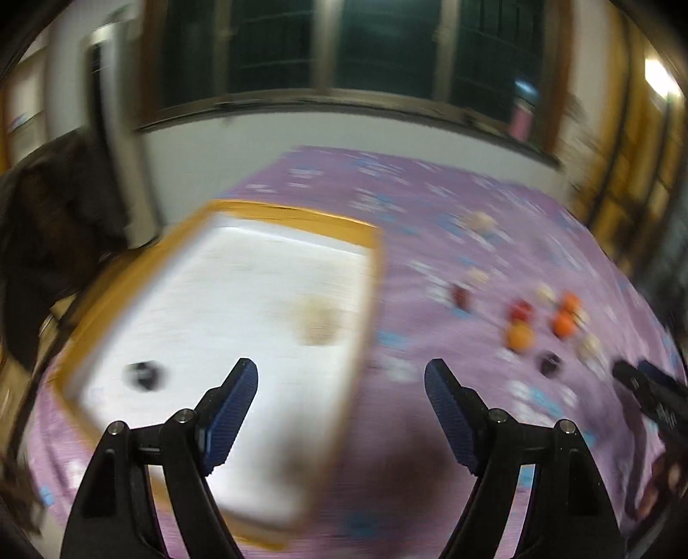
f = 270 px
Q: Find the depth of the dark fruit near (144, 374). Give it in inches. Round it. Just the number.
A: 6
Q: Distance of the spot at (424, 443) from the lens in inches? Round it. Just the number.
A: 6
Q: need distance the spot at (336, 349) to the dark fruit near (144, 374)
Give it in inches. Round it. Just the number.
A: 6
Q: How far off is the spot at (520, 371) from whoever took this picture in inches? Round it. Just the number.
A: 8
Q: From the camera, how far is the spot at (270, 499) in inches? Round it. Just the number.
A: 5
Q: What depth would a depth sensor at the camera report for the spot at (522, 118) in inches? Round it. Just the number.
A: 35
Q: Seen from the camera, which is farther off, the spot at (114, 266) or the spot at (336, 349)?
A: spot at (114, 266)
